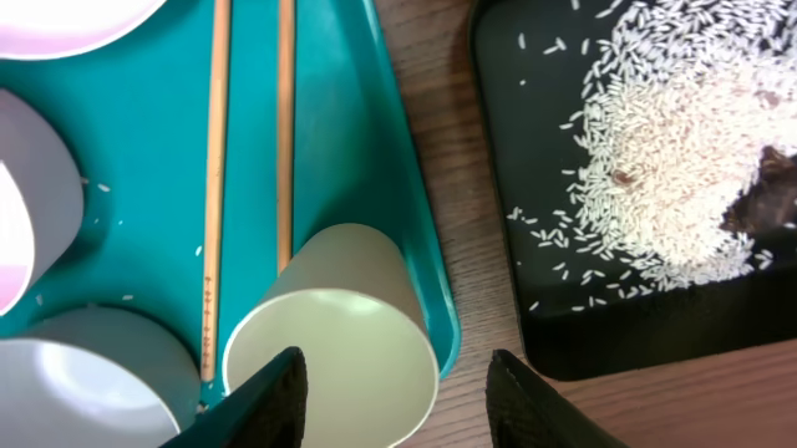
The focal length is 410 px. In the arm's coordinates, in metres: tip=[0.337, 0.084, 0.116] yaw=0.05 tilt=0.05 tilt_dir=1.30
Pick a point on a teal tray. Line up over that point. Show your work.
Teal tray: pixel (120, 95)
Where the gripper would land: (393, 202)
Gap right in the picture: about -0.128 m
Gap up in the picture: about 0.052 m
Picture right, in the arm's axes = (cos(yaw), sin(yaw)) = (cos(0.05), sin(0.05)) = (0.999, 0.050)
Picture up, in the arm's axes = (-sin(yaw), cos(yaw)) = (-0.050, 0.999)
Move = gap right * picture right + gap up * picture up = -0.128 * (0.999, 0.050) + 0.052 * (-0.050, 0.999) = (-0.130, 0.046) m
Goal = tip + move = (0.337, 0.084) + (-0.130, 0.046) = (0.207, 0.130) m
Distance to move = sqrt((-0.130)^2 + 0.046^2) = 0.138 m
Lined up before moving (within 0.02 m)? 0.138 >= 0.02, so no
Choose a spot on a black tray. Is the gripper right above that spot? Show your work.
Black tray: pixel (693, 322)
Where the gripper would land: (393, 202)
Gap right in the picture: about 0.157 m
Gap up in the picture: about -0.058 m
Picture right, in the arm's axes = (cos(yaw), sin(yaw)) = (cos(0.05), sin(0.05)) = (0.999, 0.050)
Picture up, in the arm's axes = (-sin(yaw), cos(yaw)) = (-0.050, 0.999)
Move = gap right * picture right + gap up * picture up = 0.157 * (0.999, 0.050) + (-0.058) * (-0.050, 0.999) = (0.160, -0.050) m
Goal = tip + move = (0.337, 0.084) + (0.160, -0.050) = (0.497, 0.034) m
Distance to move = sqrt(0.160^2 + (-0.050)^2) = 0.168 m
Lined up (within 0.02 m)? 0.168 >= 0.02, so no
